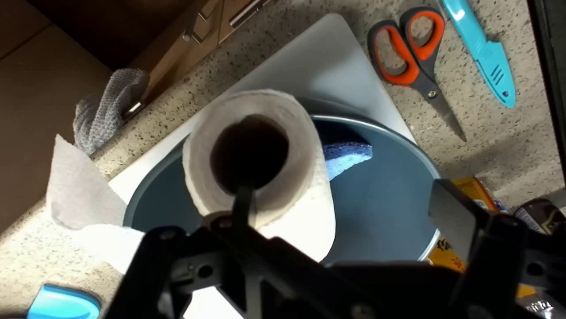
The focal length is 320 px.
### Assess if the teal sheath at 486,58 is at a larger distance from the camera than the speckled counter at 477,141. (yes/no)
No

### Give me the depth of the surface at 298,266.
The surface at 298,266 sits about 3.4 in away.

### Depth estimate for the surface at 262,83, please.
Looks like 13.3 in.

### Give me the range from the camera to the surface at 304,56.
12.7 in from the camera.

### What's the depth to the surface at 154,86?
I'd say 21.7 in.

